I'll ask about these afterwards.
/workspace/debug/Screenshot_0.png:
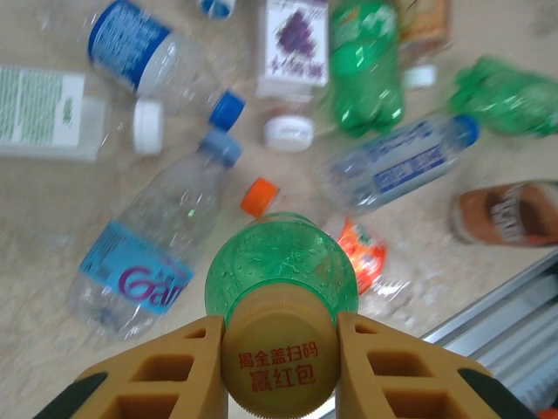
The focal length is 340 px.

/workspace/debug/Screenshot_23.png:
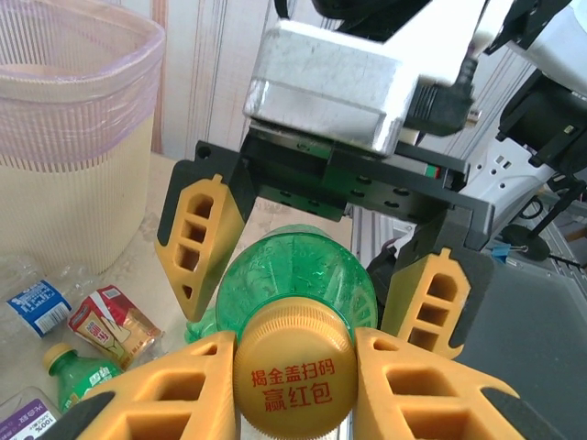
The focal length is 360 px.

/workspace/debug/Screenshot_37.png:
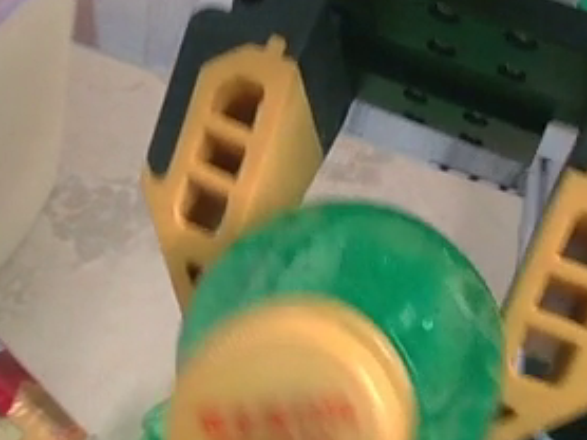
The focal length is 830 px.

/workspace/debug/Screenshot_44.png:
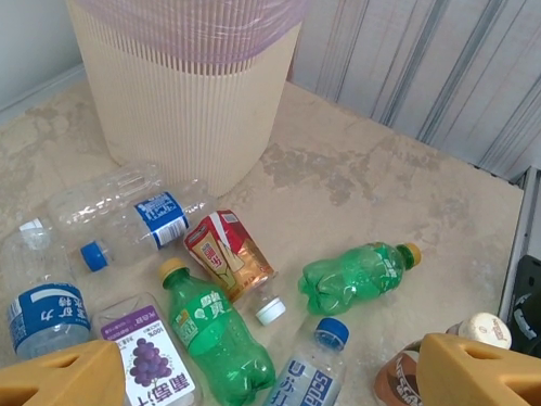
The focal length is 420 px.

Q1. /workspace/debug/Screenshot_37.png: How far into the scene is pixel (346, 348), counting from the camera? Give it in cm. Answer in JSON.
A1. {"answer_cm": 10}

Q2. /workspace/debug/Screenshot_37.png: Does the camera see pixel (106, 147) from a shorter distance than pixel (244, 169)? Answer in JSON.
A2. {"answer": false}

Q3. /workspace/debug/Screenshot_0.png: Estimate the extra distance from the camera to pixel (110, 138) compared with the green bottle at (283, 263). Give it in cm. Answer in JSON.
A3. {"answer_cm": 16}

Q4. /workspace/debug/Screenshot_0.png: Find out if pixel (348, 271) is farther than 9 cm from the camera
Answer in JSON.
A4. {"answer": true}

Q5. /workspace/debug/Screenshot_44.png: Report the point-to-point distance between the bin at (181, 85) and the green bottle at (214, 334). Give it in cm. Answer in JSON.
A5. {"answer_cm": 24}

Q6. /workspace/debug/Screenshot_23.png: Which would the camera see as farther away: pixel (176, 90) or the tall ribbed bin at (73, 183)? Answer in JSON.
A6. {"answer": "pixel (176, 90)"}

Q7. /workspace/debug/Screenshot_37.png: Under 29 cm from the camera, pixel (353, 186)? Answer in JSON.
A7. {"answer": false}

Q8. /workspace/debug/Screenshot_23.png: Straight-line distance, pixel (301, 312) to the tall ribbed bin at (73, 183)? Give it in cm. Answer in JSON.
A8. {"answer_cm": 37}

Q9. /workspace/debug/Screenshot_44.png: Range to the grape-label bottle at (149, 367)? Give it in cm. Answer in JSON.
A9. {"answer_cm": 37}

